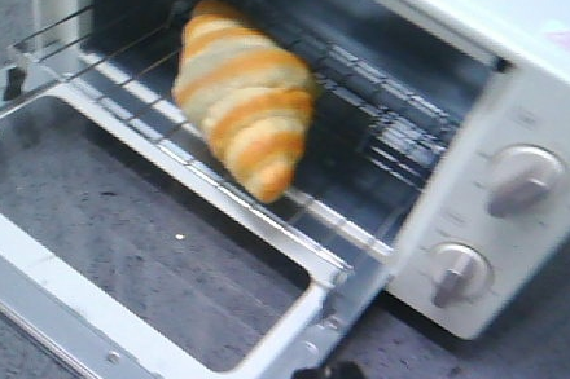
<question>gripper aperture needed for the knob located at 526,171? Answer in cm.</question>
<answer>3.6 cm</answer>
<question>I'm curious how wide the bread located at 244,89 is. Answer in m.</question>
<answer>0.067 m</answer>
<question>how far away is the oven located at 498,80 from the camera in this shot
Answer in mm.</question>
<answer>297 mm</answer>
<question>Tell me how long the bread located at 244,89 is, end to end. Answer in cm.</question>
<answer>9.3 cm</answer>
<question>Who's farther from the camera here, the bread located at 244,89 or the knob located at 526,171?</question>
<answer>The bread</answer>
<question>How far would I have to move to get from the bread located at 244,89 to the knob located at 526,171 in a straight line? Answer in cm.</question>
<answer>15.9 cm</answer>
